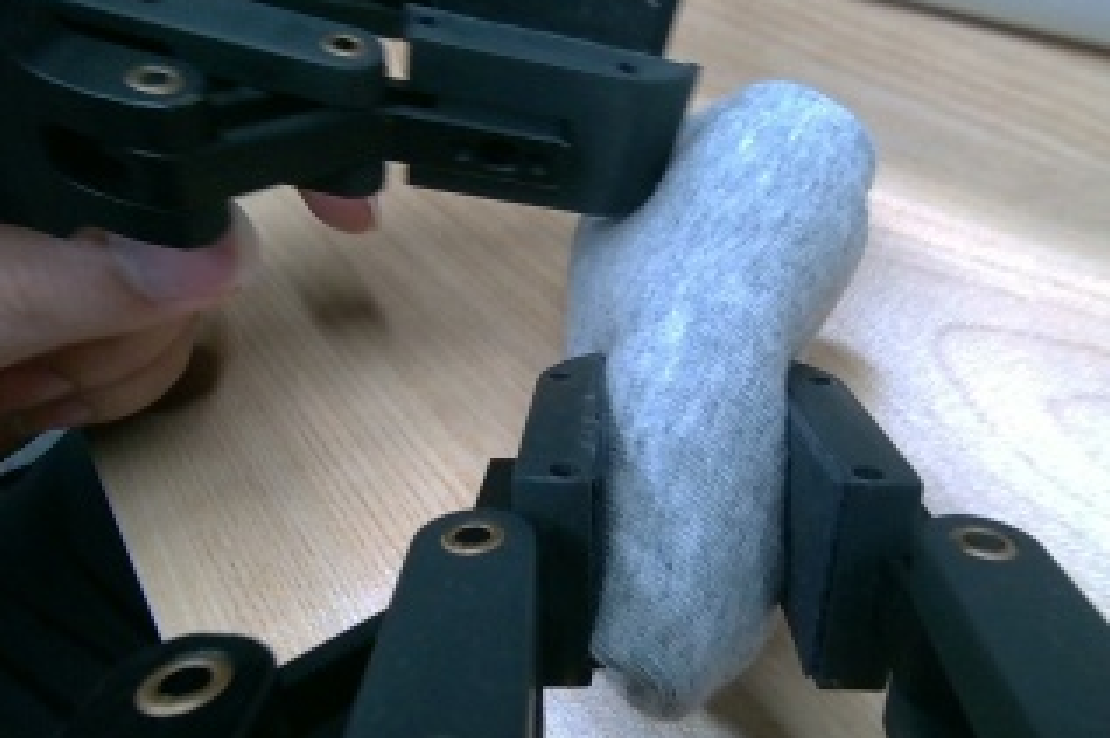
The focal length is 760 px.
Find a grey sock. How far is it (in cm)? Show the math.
Location: (709, 278)
Opposite edges: (613, 674), (759, 84)
Apparent size = √((759 - 613)² + (674 - 84)²) = 608 px
Real size ≈ 7.3 cm
Depth = focal length × real size / apparent size = 760 × 7.3 / 608 = 9.1 cm
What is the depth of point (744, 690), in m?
0.109
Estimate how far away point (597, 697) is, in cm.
11.5
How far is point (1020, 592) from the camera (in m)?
0.060
